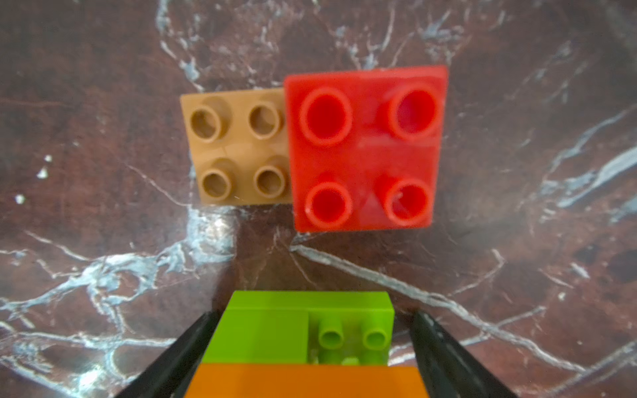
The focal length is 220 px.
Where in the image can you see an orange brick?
(303, 382)

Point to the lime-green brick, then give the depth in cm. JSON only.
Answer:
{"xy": [268, 331], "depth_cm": 7.7}

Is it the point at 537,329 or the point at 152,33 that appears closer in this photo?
the point at 152,33

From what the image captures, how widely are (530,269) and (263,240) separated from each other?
106mm

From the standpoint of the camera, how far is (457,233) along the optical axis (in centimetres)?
8.4

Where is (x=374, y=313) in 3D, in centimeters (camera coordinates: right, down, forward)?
(2.3, 4.2, 8.4)

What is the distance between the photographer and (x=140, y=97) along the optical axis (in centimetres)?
7.2

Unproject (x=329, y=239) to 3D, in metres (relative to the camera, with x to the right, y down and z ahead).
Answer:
(0.006, 0.016, 0.086)

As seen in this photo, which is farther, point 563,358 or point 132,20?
point 563,358

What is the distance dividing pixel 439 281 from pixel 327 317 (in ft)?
0.156

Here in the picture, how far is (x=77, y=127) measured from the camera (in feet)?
0.247

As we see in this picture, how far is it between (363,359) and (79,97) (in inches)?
5.21

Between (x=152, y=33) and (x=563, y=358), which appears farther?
(x=563, y=358)

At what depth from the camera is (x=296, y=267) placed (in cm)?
9.0

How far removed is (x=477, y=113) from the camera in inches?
2.82

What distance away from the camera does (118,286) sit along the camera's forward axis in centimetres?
9.4

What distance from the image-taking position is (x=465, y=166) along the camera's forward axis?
77 mm

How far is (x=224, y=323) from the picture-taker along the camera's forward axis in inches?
3.11

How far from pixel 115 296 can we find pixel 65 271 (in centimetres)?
2.2
